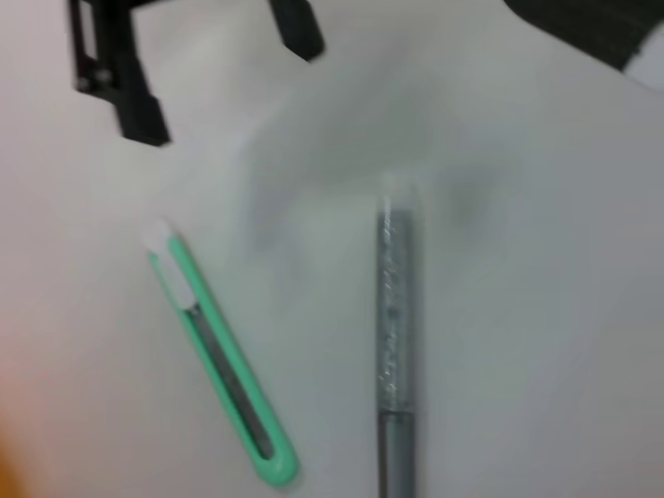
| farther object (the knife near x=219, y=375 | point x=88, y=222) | point x=88, y=222 |
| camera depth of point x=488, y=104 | 0.265 m |
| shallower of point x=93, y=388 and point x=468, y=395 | point x=468, y=395 |
